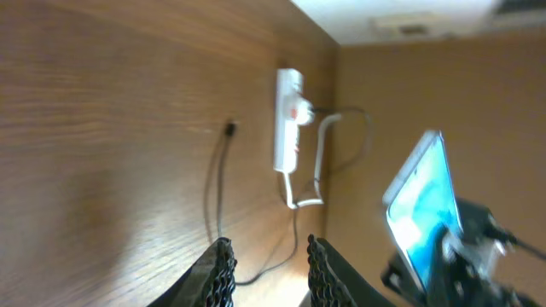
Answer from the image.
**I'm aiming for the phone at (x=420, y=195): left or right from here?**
Easy: right.

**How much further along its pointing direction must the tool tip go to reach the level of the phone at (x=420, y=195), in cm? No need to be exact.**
8 centimetres.

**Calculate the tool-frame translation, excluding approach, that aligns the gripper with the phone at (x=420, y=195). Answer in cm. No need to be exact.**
It's 10 centimetres to the right and 3 centimetres down.

